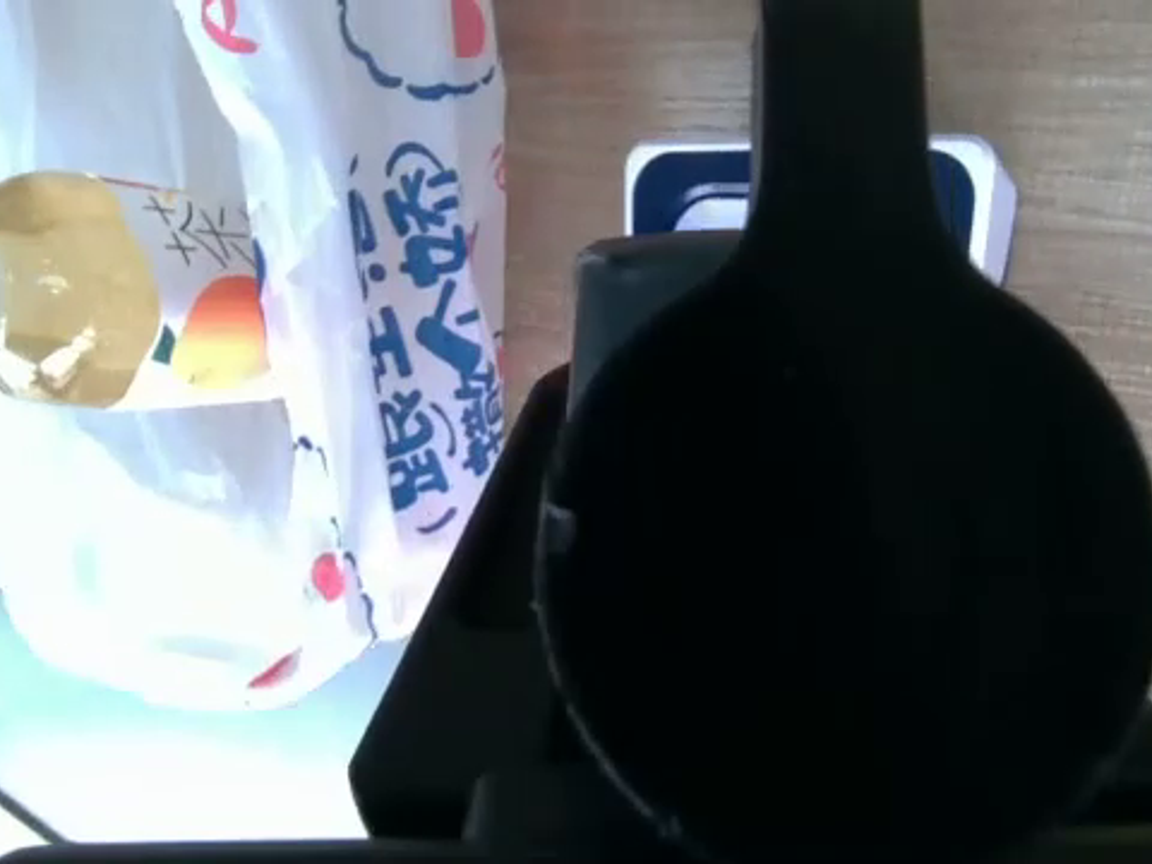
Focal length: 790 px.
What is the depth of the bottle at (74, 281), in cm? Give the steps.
Real size: about 6.6 cm
Edges: (74, 174), (74, 404)
Apparent size = 404 - 174 = 230 px
Distance = focal length * real size / apparent size = 790 * 6.6 / 230 = 22.7 cm
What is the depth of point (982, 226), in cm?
21.2
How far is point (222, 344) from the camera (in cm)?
23.8
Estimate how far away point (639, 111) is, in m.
0.27
